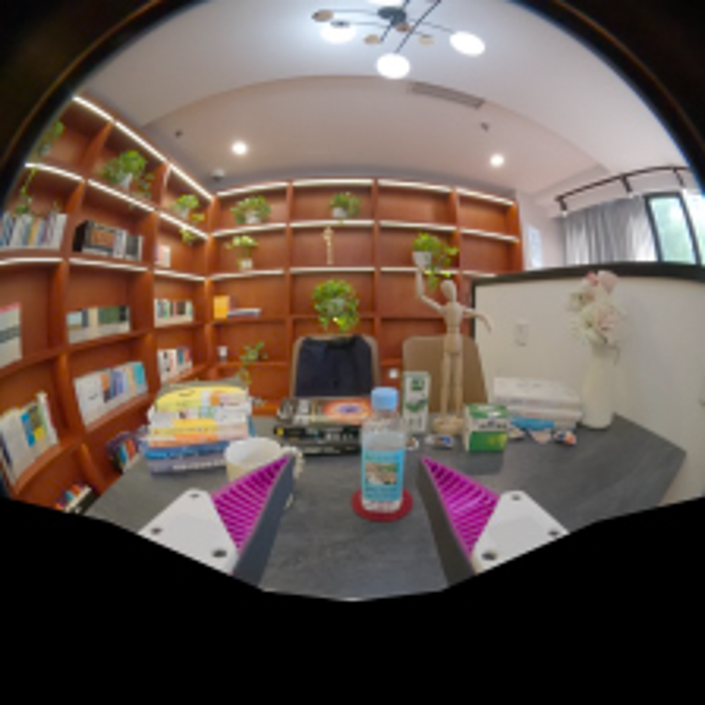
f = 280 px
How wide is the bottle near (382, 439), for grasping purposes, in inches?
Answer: Looks like 1.9in.
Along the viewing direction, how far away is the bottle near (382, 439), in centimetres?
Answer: The bottle near (382, 439) sits about 30.3cm away.
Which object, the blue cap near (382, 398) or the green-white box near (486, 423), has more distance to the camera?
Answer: The green-white box, by depth.
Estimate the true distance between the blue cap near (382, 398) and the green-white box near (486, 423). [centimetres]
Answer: 26.7cm or so.
